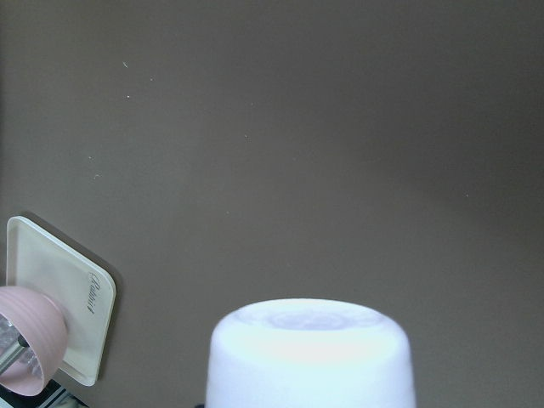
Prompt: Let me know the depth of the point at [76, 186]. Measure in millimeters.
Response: roughly 568 mm

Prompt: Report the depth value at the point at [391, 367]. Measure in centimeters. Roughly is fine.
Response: roughly 8 cm

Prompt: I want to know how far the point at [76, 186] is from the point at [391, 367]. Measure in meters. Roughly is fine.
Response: roughly 0.58 m

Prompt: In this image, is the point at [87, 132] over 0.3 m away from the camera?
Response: yes

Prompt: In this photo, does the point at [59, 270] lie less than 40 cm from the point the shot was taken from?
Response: no

